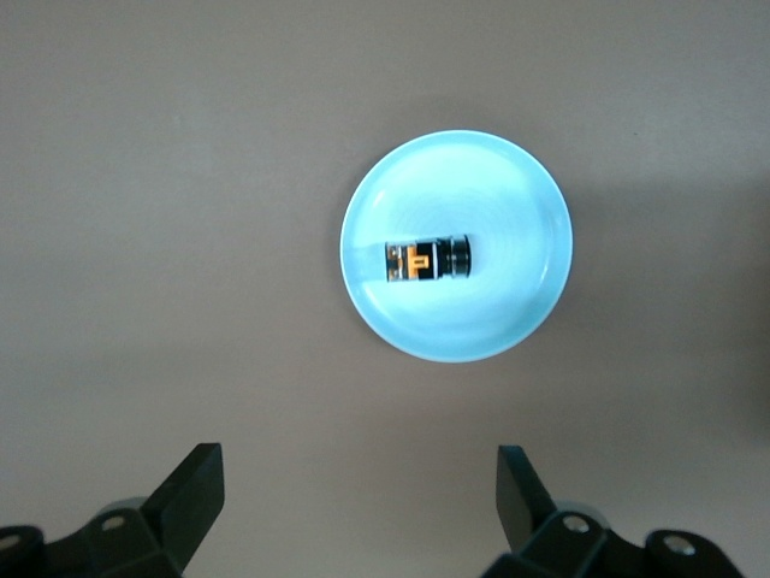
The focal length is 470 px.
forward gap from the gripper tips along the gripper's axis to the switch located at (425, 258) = 7.7 inches
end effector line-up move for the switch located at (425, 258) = 1.5 inches right / 2.9 inches up
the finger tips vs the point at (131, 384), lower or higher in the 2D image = lower
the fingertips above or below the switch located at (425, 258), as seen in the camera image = below
